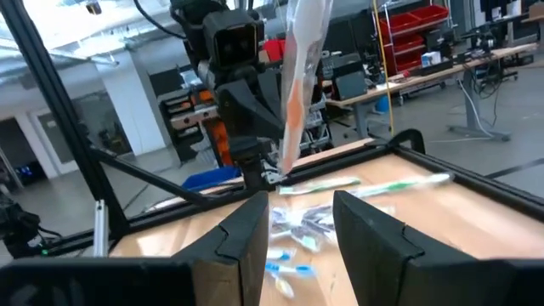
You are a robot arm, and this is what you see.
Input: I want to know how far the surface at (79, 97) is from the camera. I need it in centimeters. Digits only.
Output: 496.1
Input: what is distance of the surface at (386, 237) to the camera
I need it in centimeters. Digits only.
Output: 6.7
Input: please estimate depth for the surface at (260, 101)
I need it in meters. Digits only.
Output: 0.277
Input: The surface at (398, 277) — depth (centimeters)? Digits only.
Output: 6.1
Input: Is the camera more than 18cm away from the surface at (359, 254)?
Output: Nope.
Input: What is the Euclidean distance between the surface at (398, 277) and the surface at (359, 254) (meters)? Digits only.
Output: 0.020
